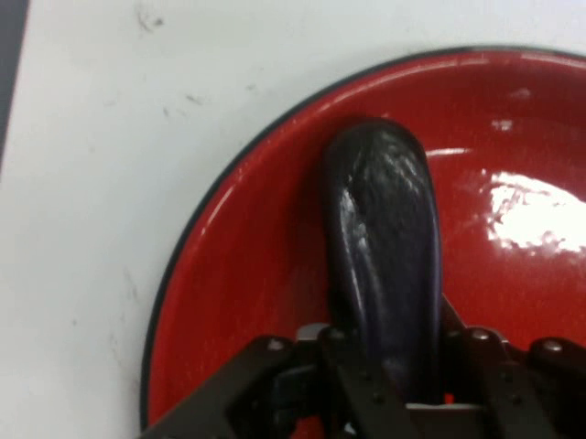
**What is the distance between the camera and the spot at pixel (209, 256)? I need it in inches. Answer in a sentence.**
I'd estimate 8.3 in.

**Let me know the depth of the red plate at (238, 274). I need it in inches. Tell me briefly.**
8.7 in, roughly.

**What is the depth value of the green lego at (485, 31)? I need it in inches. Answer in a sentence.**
There isn't a green lego in this view.

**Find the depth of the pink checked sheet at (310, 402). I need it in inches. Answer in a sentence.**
There isn't a pink checked sheet in this view.

